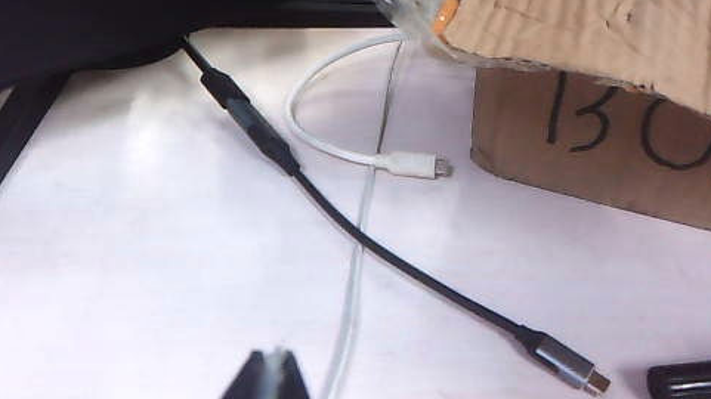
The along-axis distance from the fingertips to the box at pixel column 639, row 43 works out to 0.151 m.
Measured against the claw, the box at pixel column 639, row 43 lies right.
